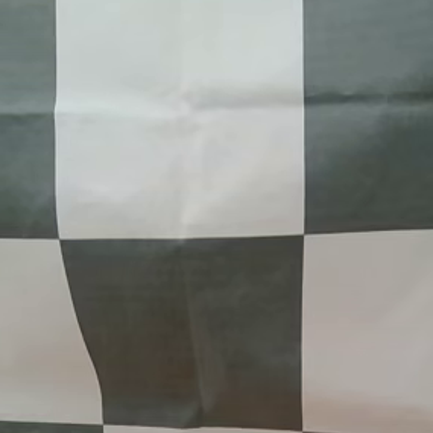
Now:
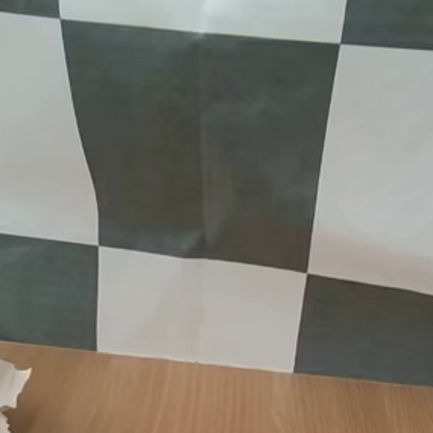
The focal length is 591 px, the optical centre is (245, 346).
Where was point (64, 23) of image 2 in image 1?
[63, 242]
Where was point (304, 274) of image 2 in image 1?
[300, 432]
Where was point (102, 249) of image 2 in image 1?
[107, 428]
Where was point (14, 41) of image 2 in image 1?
[20, 258]
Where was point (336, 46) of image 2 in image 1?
[300, 236]
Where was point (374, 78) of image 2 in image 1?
[338, 258]
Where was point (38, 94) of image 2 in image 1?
[42, 299]
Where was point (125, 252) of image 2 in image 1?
[128, 428]
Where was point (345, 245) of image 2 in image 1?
[337, 403]
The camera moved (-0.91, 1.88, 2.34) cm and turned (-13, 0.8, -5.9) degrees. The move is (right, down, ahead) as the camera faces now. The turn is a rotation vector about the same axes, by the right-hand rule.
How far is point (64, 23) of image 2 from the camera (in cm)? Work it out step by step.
Match in image 1: (63, 242)
Lens distortion: too large to triangulate
Depth: about 33.7 cm
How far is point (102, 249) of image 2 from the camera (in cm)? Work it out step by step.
Match in image 1: (107, 428)
Lens distortion: small
Corrected for the turn = (107, 428) rotated by (13, -0.8, 5.9) degrees = (98, 278)
Disparity in y = 278 - 249 = 29 px
Pixels from centre = 278 - 346 = -68 px
Depth = (focal length * move down - pixels from centre * move ahead) / disparity = (591 * 1.88 - (-68) * 2.34) / 29 = (1111.08 - (-159.12)) / 29 = 1270.2 / 29 = 43.8 cm
